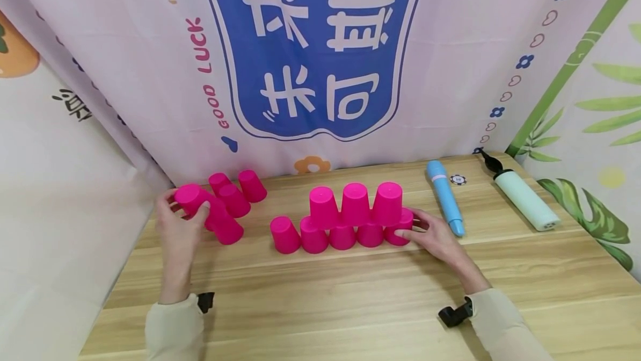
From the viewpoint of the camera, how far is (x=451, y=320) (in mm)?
418

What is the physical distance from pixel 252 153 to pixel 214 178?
0.117 m

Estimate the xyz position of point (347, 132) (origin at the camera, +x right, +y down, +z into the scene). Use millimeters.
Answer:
(69, -138, 658)

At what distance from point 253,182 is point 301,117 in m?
0.218

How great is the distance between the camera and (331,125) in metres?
0.637

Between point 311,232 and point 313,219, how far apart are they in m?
0.029

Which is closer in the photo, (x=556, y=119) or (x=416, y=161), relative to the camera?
(x=556, y=119)

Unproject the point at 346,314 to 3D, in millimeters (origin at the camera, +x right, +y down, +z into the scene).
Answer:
(46, 263, 461)

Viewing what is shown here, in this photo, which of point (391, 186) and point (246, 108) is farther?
point (246, 108)

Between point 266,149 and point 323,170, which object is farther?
point 323,170

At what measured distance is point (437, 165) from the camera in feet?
2.229

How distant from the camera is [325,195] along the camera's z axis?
18.27 inches

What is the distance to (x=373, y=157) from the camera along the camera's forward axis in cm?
74.6

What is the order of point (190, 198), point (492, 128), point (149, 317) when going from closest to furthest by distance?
point (149, 317) < point (190, 198) < point (492, 128)

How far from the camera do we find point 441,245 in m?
0.461

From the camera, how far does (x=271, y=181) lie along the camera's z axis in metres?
0.756

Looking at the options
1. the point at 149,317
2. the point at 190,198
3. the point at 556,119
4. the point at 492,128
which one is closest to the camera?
the point at 149,317

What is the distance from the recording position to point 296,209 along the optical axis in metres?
0.645

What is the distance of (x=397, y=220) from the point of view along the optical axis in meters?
0.503

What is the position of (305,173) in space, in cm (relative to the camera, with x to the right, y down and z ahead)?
(-4.5, -2.2, 75.7)

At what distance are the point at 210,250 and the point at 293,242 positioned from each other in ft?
0.658

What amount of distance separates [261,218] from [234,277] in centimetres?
16.1

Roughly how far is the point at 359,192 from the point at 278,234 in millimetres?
193
